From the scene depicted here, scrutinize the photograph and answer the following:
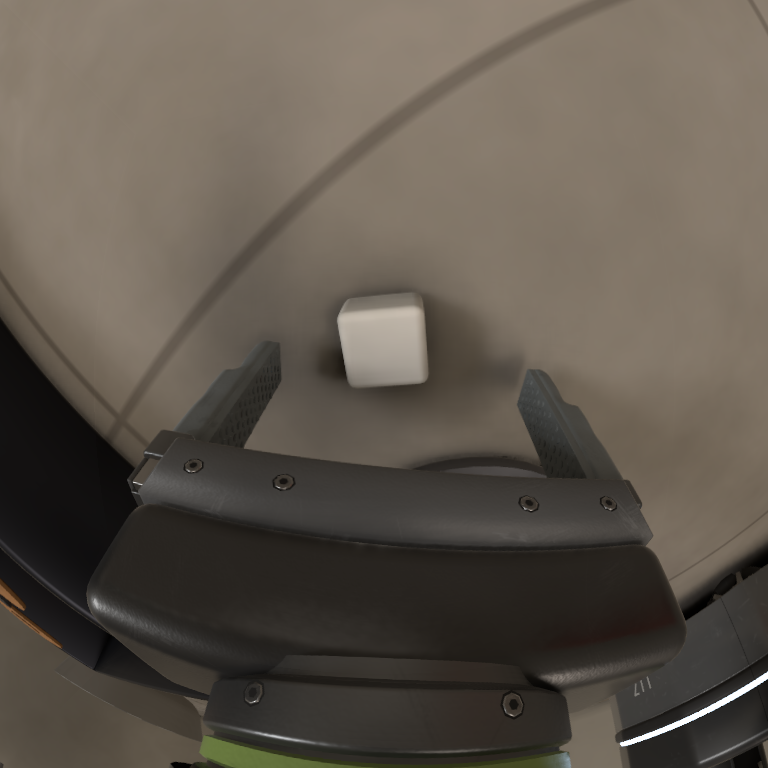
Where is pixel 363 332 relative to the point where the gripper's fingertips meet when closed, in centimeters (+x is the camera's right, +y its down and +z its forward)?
(-1.7, -1.6, -2.0)

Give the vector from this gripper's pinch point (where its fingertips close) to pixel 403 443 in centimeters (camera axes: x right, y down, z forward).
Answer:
(0.2, 3.8, 4.0)

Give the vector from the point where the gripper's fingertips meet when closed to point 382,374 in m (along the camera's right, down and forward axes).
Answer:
(-0.009, 0.001, -0.011)

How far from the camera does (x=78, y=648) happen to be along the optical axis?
439 mm

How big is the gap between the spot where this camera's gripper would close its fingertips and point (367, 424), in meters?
0.047

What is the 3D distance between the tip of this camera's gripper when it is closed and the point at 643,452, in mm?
175

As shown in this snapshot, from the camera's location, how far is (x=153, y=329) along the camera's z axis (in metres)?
0.176

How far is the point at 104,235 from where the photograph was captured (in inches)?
5.85

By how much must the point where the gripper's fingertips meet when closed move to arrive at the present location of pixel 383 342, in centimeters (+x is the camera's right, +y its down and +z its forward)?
(-0.9, -1.2, -1.8)

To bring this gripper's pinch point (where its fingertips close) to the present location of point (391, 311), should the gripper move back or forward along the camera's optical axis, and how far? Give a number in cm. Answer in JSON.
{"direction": "back", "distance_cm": 2.3}

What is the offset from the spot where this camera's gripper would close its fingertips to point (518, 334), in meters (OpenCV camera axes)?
(0.056, -0.019, 0.004)

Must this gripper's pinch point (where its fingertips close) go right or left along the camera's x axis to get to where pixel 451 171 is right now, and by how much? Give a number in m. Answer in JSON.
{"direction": "right", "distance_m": 0.019}

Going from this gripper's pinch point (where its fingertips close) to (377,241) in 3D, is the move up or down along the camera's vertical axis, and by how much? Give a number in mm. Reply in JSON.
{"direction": "up", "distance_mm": 57}

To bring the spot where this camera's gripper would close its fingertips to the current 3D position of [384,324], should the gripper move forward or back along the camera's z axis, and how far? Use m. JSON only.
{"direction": "back", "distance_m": 0.022}

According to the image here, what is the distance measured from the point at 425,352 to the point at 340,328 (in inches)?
1.40

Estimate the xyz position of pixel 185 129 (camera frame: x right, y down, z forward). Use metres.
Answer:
(-0.091, -0.117, 0.124)

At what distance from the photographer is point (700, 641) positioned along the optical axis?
264 millimetres

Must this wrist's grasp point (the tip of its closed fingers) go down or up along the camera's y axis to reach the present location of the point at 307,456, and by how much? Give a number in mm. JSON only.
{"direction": "down", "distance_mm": 47}

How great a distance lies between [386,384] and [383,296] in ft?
0.124

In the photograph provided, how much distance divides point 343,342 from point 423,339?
0.105ft
